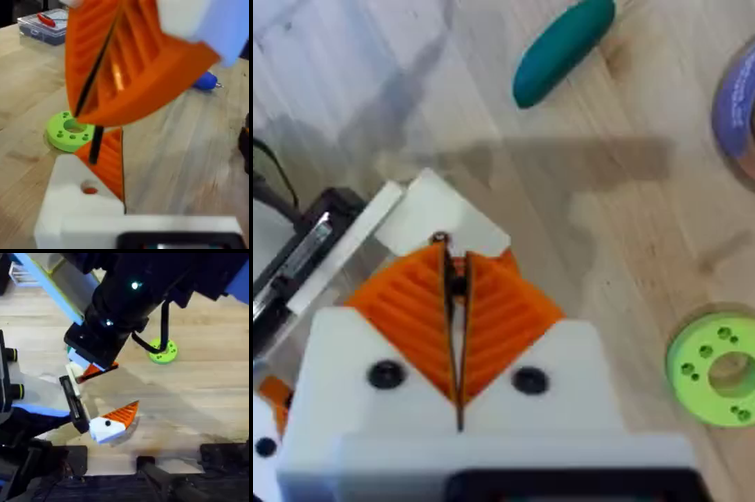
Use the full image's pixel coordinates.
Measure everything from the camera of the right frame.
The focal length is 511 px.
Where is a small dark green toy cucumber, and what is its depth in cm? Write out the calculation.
Location: (564, 52)
Edges: (544, 31), (578, 64)
Apparent size = √((578 - 544)² + (64 - 31)²) = 47 px
Actual size ≈ 3.2 cm
Depth = focal length · actual size / apparent size = 511 · 3.2 / 47 = 34.8 cm
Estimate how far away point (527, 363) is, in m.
0.147
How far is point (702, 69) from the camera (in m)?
0.367
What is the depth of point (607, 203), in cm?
38.9
